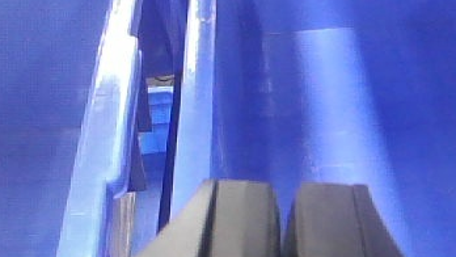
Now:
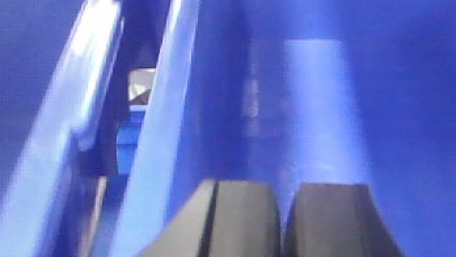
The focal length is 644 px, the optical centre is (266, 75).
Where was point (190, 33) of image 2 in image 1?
[208, 66]
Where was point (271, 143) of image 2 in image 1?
[291, 142]
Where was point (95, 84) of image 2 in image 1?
[121, 128]
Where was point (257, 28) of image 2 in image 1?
[268, 21]
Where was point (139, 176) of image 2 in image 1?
hidden
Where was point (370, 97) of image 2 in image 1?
[384, 87]
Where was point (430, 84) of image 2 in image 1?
[443, 69]
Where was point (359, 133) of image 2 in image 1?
[376, 126]
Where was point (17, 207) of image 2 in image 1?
out of view
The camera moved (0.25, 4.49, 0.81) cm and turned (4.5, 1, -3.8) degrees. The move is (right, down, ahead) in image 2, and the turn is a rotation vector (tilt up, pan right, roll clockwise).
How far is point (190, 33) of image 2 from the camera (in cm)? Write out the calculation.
Match in image 1: (208, 66)
Lens distortion: small
Without the rotation = (208, 66) rotated by (-4.5, -1, 3.8) degrees = (196, 112)
Disparity in y = 112 - 33 = 79 px
Pixels from centre = 112 - 75 = 37 px
Depth = (focal length * move down - pixels from centre * move ahead) / disparity = (644 * 4.49 - 37 * 0.81) / 79 = (2891.56 - 29.97) / 79 = 2861.59 / 79 = 36.2 cm
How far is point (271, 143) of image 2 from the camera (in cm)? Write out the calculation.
Match in image 1: (291, 142)
Lens distortion: small
Without the rotation = (291, 142) rotated by (-4.5, -1, 3.8) degrees = (274, 195)
Disparity in y = 195 - 143 = 52 px
Pixels from centre = 195 - 75 = 120 px
Depth = (focal length * move down - pixels from centre * move ahead) / disparity = (644 * 4.49 - 120 * 0.81) / 52 = (2891.56 - 97.2) / 52 = 2794.36 / 52 = 53.7 cm
